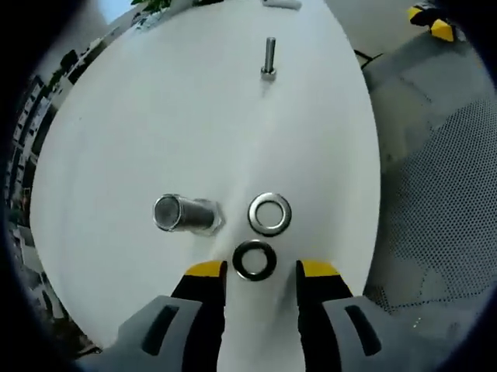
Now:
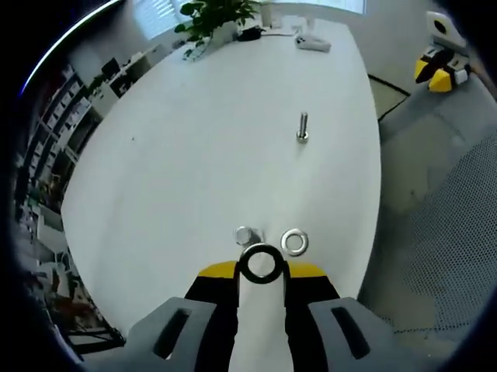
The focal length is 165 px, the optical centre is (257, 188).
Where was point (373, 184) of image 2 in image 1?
[367, 131]
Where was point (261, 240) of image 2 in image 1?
[218, 215]
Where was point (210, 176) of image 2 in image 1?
[148, 135]
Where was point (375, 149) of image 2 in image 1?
[363, 95]
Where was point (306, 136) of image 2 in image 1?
[273, 70]
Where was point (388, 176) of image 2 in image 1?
[382, 125]
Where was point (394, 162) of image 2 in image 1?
[385, 111]
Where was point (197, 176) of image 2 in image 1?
[134, 138]
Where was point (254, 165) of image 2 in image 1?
[204, 111]
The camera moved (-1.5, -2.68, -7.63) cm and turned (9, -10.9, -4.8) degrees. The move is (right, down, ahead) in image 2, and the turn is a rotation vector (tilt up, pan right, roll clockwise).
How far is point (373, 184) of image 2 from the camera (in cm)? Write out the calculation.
Match in image 1: (367, 131)
Lens distortion: too large to triangulate
Depth ≈ 22.1 cm
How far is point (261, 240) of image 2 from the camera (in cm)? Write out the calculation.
Match in image 1: (218, 215)
Lens distortion: small
With the camera's turn undone = (218, 215) rotated by (-9, 10.9, 4.8) degrees = (246, 239)
Parallax in x = 246 - 261 = -15 px
Pixels from centre = 246 - 257 = -11 px
Depth = (focal length * move right - pixels from centre * move ahead) / parallax = (165 * (-1.5) - (-11) * (-7.63)) / (-15) = (-247.5 - 83.93) / (-15) = -331.43 / (-15) = 22.1 cm
